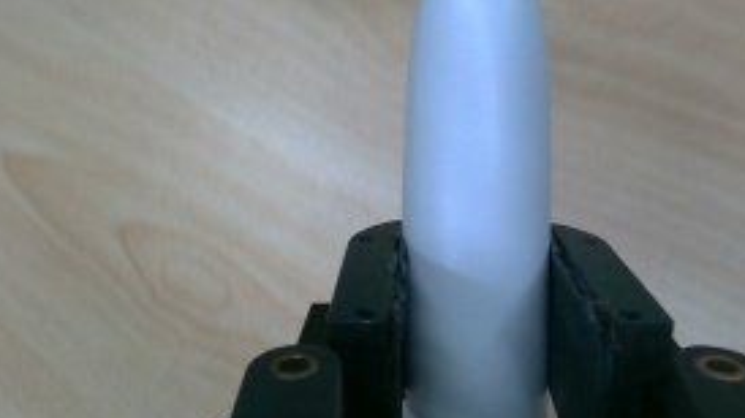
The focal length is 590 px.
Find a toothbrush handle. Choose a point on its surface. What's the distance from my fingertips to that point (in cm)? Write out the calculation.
Where the fingertips would meet: pixel (469, 278), depth ≈ 11.2 cm
Toothbrush handle: pixel (474, 180), depth ≈ 9.2 cm
Ahead = object depth - fingertip depth = 9.2 - 11.2 = -2.0 cm
Right of the fingertips ≈ -0.1 cm
Down from the fingertips ≈ -1.7 cm
Distance = sqrt(ahead^2 + right^2 + down^2) = sqrt((-2.0)^2 + (-0.1)^2 + (-1.7)^2) = 2.6 cm
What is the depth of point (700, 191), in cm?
16.1
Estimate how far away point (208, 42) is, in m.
0.201
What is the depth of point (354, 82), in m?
0.188
